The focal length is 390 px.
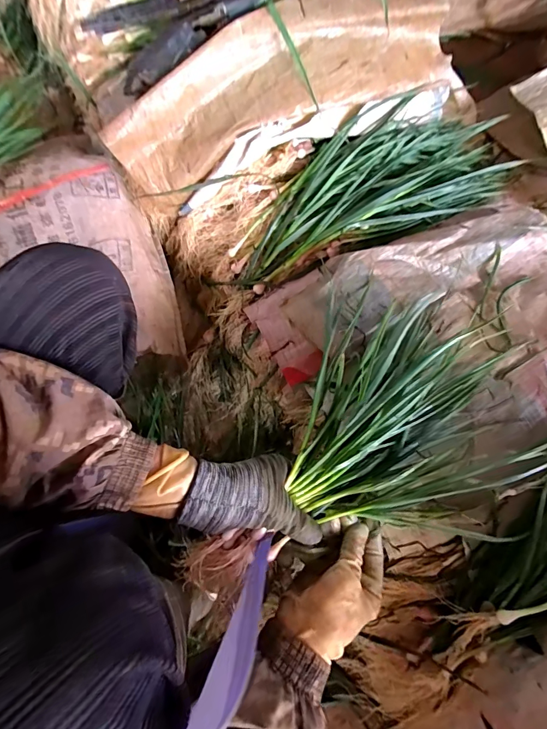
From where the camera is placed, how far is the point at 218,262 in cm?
66.7

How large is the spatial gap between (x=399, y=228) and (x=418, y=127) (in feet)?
0.602

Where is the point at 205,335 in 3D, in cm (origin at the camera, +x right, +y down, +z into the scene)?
(-11.8, -5.1, 67.3)

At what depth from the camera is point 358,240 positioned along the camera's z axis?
64.2cm

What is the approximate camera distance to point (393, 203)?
0.653 meters

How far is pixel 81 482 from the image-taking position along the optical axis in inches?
11.08

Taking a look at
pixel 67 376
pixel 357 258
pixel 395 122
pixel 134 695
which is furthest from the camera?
pixel 395 122

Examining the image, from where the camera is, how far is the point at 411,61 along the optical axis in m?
0.597

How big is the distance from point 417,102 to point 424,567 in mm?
715

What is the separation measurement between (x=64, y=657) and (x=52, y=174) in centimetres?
69.4

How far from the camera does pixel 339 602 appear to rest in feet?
1.077

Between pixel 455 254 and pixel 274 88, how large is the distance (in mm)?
371

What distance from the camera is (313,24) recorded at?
1.776 ft

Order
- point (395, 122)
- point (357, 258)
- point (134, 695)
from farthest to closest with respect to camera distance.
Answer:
point (395, 122), point (357, 258), point (134, 695)

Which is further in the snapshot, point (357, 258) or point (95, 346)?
point (357, 258)

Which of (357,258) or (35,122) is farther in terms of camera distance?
(35,122)

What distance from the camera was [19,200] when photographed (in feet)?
1.982

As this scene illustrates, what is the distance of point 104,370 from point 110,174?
45.4cm

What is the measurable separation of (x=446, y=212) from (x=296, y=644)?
660 mm

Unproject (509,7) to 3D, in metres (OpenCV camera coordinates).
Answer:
(0.533, -0.806, 0.855)

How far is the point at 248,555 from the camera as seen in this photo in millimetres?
360

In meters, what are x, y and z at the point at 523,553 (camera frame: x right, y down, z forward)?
(0.282, 0.212, 0.438)

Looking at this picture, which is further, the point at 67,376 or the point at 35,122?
the point at 35,122
